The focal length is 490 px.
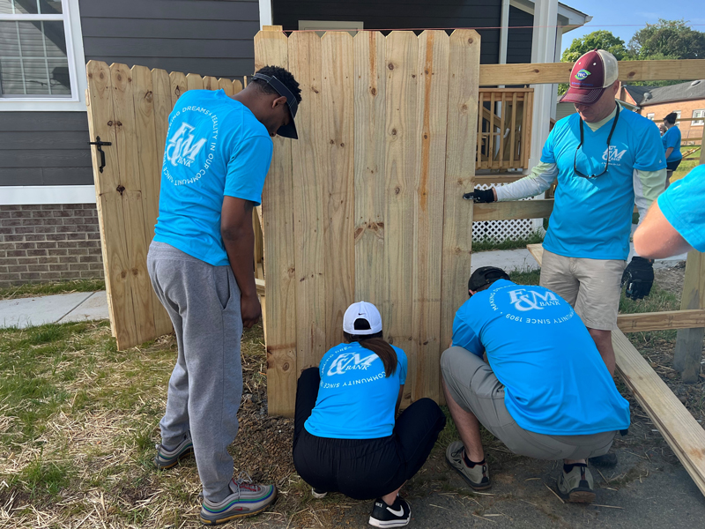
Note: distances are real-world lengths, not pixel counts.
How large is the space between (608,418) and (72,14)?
6.44m

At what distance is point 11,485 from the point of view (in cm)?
243

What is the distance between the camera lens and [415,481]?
2467 millimetres

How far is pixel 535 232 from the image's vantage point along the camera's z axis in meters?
7.98

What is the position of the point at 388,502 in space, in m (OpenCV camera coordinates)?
(0.16, 1.05, 2.15)

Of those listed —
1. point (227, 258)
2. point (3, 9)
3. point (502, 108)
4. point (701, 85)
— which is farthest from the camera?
point (701, 85)

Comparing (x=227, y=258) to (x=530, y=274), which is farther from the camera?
(x=530, y=274)

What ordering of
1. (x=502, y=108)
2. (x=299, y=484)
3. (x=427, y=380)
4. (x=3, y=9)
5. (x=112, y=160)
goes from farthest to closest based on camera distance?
1. (x=502, y=108)
2. (x=3, y=9)
3. (x=112, y=160)
4. (x=427, y=380)
5. (x=299, y=484)

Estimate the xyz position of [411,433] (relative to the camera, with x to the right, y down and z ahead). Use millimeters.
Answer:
(267, 759, 2184)

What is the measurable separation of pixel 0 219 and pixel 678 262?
28.5ft

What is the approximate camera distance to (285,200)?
8.92ft

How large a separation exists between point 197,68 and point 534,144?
527cm

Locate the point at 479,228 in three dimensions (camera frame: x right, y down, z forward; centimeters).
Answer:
(209, -58, 796)

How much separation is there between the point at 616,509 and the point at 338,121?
237cm

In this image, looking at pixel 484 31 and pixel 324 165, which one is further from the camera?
pixel 484 31

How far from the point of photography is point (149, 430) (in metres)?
2.90

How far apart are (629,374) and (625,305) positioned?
90.1 inches

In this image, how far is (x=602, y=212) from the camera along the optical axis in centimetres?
264

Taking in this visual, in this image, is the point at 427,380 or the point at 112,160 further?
the point at 112,160

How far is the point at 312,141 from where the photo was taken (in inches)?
106

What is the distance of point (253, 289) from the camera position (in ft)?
6.98

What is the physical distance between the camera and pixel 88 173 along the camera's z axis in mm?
5809

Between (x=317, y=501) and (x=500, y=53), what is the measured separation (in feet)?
26.1
